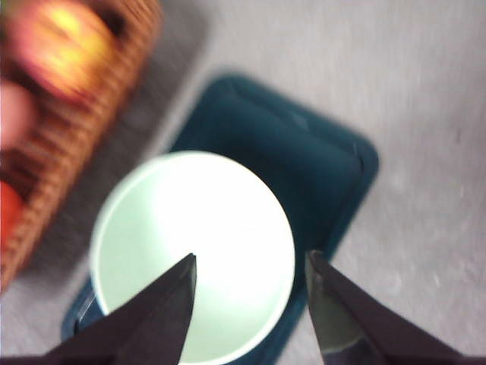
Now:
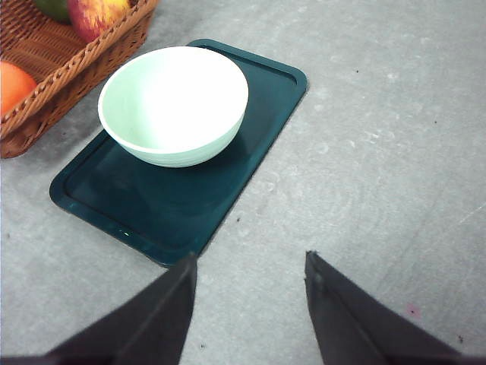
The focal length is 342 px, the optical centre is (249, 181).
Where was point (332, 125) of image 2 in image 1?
[410, 244]
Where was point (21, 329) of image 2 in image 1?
out of view
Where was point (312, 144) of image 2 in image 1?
[379, 274]
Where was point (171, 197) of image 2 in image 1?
hidden
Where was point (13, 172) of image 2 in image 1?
[19, 299]
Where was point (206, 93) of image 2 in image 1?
[235, 214]
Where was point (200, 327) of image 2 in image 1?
out of view
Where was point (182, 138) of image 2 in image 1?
[207, 261]
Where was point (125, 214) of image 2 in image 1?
out of view
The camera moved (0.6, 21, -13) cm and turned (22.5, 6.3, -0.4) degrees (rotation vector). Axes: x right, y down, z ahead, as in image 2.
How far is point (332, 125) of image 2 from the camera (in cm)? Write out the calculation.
Same point in image 1: (410, 244)
Lens distortion: small
Corrected for the turn = (410, 244) rotated by (-22.5, -6.3, 0.4) degrees = (387, 396)
Disparity in y = 396 - 125 = 271 px
Pixels from centre = 396 - 181 = 215 px
Depth = (focal length * move down - pixels from centre * move ahead) / disparity = (342 * 21 - 215 * (-13)) / 271 = (7182 - (-2795)) / 271 = 9977 / 271 = 36.8 cm
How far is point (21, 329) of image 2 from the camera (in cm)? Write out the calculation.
Same point in image 1: out of view, so can't triangulate
Estimated depth ≈ 26.6 cm
